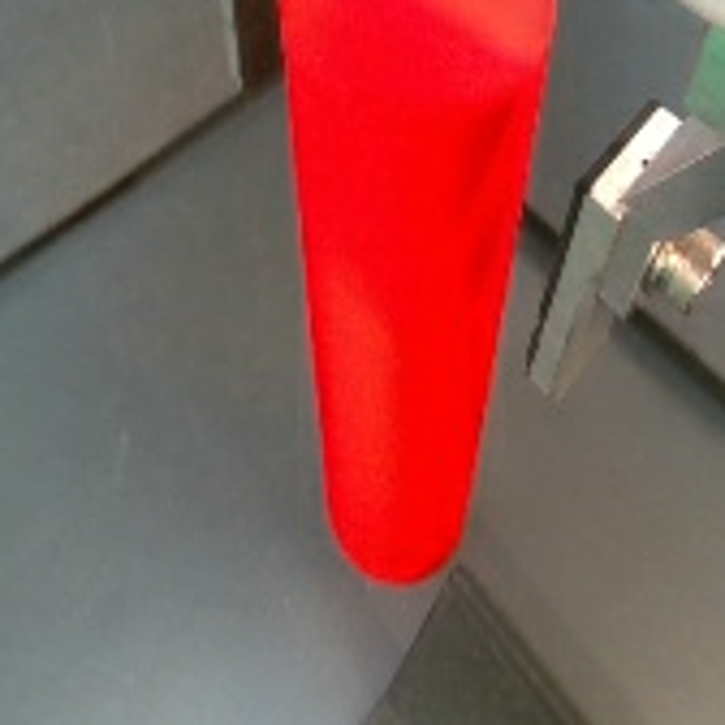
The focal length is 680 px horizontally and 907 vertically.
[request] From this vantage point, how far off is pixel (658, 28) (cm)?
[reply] Looks like 26.0 cm.
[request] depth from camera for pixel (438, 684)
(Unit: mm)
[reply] Somewhere near 195 mm.
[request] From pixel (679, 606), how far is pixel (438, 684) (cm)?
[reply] ~8.8 cm
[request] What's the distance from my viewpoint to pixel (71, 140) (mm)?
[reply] Depth: 293 mm.
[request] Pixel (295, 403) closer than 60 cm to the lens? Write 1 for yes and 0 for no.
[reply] 1
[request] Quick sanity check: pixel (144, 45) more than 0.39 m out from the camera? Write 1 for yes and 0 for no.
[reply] 0
